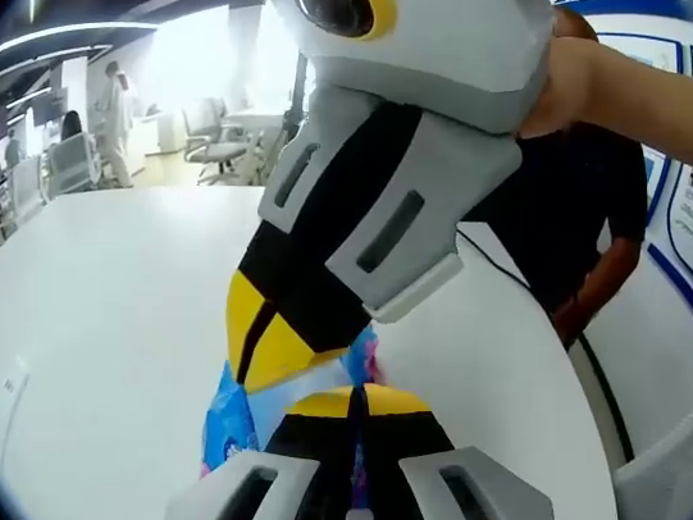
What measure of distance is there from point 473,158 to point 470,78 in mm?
24

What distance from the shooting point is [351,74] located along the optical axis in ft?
0.222

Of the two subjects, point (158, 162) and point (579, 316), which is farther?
point (158, 162)

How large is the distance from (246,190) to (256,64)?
13.963 ft

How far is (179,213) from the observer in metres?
0.365

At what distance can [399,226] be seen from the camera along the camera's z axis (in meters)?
0.074

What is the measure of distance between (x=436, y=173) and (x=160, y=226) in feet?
1.322

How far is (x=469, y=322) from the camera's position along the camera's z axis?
238 millimetres

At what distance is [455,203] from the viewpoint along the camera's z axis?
0.214 ft

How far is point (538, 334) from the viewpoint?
0.736ft

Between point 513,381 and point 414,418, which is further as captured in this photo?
point 513,381

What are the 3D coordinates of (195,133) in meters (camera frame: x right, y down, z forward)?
(-1.312, -1.085, 1.885)

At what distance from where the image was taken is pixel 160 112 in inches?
116.25

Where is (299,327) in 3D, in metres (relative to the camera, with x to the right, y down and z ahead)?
(-0.015, 0.021, 0.082)

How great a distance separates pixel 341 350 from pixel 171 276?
25.4 cm

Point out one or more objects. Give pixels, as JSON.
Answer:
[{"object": "white table", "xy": [82, 306]}, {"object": "dark shirt", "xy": [580, 204]}]

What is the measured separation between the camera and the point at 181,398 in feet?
0.490

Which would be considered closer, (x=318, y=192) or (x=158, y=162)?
(x=318, y=192)
